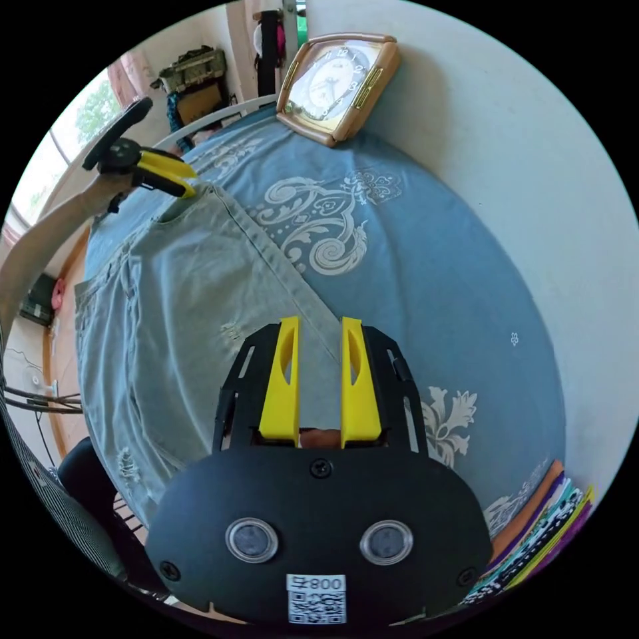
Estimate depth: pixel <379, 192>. 11.9 inches
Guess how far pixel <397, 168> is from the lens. 12.7 inches
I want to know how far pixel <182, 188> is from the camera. 9.0 inches
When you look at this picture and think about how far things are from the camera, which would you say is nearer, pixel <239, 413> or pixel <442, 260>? pixel <239, 413>
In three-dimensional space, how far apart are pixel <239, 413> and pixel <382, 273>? 10.1 inches
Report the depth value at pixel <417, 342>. 9.4 inches
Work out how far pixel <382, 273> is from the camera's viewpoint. 10.3 inches
